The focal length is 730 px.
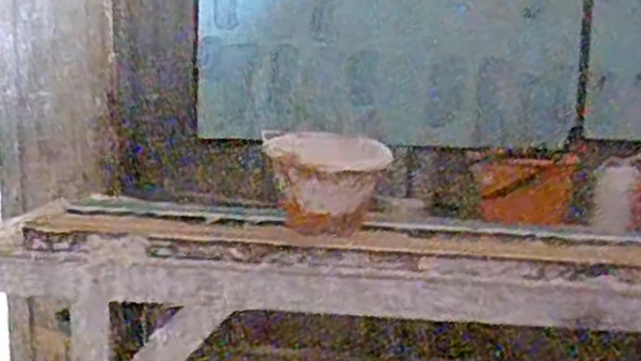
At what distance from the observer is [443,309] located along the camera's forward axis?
1.42m

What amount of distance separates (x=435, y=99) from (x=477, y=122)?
145mm

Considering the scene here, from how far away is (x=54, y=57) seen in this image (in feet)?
7.08

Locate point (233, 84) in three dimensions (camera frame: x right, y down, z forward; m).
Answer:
(-0.266, -0.290, 2.217)

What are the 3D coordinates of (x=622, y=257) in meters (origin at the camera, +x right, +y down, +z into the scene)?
(0.586, 0.150, 1.414)

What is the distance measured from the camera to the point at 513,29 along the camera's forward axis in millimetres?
2193

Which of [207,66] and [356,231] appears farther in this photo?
[207,66]

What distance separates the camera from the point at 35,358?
2.26m

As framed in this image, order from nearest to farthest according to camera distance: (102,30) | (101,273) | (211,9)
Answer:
1. (101,273)
2. (102,30)
3. (211,9)

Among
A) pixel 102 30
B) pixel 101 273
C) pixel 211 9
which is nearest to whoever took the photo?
pixel 101 273

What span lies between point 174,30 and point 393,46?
66.7cm

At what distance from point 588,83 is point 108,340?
1.61 meters

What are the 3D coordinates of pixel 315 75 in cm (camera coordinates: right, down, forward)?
(-1.6, -32.5, 225.5)

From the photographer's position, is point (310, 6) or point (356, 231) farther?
point (310, 6)

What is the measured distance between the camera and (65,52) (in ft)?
6.49

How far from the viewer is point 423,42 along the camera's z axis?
7.336ft

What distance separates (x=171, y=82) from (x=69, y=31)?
35.7 centimetres

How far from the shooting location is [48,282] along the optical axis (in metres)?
1.40

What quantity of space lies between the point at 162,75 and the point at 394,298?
1.16 m

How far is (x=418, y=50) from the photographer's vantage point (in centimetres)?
225.0

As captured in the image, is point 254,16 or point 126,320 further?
point 254,16

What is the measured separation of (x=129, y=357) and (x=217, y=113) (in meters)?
0.98

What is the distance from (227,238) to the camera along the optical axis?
1.40 metres
